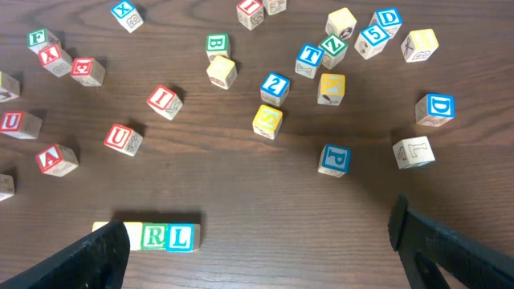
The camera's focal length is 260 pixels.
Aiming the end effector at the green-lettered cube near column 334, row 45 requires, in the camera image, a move up.
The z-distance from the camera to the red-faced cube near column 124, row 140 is 13.1 in.
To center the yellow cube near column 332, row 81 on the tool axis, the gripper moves 3.9 in to the right and 0.2 in up.
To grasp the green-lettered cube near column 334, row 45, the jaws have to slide right.
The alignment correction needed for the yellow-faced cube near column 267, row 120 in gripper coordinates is 0.6 in to the right and 1.5 in down.
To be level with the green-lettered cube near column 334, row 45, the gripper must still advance 12.1 in.
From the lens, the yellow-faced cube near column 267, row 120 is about 12.9 in away.
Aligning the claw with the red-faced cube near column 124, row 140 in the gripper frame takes 6.7 in to the left and 2.5 in down.
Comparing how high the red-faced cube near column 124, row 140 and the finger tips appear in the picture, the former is higher.
